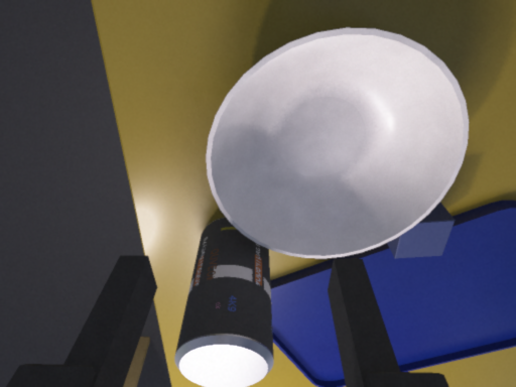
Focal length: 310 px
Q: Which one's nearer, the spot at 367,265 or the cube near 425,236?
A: The cube near 425,236
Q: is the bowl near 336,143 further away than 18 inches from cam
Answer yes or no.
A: No
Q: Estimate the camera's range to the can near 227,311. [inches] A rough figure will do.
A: Approx. 8 inches
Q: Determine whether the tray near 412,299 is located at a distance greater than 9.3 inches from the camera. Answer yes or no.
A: Yes
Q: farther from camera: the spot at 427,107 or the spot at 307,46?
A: The spot at 427,107
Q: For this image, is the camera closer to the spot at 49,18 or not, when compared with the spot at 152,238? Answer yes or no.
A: No
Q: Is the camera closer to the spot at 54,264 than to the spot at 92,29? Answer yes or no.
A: No
